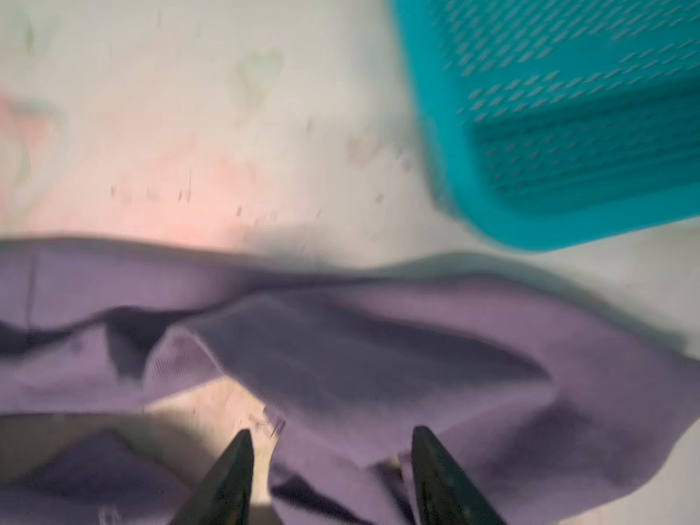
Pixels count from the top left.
> How far away does the surface at (516, 88) sit from the point where this was shot?
roughly 24.1 centimetres
> Estimate the camera's range to the surface at (162, 448).
roughly 19.7 centimetres
> Is the separation between the surface at (272, 498) and the camera under 28 centimetres? (yes/no)
yes
> distance camera the surface at (81, 252)
roughly 20.7 centimetres
> Give an estimate of the distance between the surface at (511, 483) and the surface at (272, 498).
roughly 15.9 centimetres
